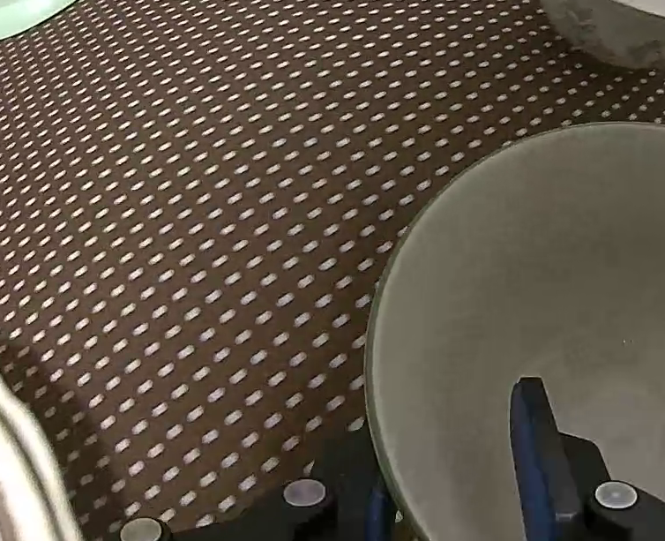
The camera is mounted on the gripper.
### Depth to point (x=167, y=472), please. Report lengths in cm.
20

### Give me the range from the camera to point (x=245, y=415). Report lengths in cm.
20

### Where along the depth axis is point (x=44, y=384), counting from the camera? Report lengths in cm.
22

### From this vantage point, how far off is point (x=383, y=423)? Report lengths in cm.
9

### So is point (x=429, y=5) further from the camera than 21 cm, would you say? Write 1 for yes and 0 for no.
1

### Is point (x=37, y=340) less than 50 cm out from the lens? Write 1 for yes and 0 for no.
1

